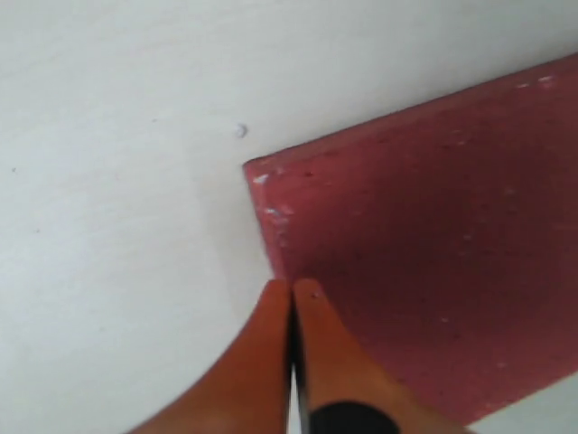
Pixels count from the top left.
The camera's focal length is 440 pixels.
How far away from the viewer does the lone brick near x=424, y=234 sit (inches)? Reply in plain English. It's roughly 6.2 inches from the lens.
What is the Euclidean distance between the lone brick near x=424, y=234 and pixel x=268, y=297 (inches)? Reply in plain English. It's about 3.0 inches.
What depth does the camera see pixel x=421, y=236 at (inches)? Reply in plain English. 6.2 inches.
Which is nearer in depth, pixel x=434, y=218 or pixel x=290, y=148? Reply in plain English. Pixel x=434, y=218 is closest.
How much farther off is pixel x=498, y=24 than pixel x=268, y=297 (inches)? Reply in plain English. Pixel x=498, y=24 is 3.7 inches farther back.
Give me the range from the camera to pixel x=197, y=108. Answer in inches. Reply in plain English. I'd estimate 7.0 inches.
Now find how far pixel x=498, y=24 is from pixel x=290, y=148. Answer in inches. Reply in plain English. 4.3 inches
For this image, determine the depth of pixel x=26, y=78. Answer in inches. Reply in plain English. Roughly 6.5 inches.
